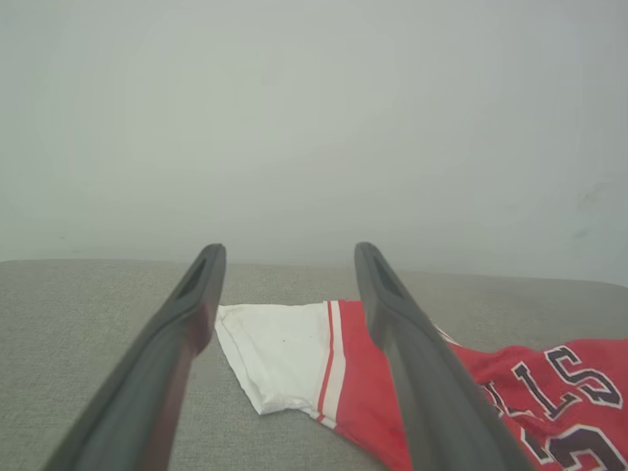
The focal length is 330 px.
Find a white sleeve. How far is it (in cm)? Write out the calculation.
Pixel: (272, 336)
Edge pixels: (229, 362), (327, 359)
Apparent size = √((327 - 229)² + (362 - 359)²) = 98 px
Real size ≈ 8.7 cm
Depth = focal length × real size / apparent size = 330 × 8.7 / 98 = 29.3 cm
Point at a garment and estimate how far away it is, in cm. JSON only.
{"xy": [304, 361], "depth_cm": 28.8}
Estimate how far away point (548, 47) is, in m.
0.58
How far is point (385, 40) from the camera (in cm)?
55.3
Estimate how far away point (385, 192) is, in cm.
65.8
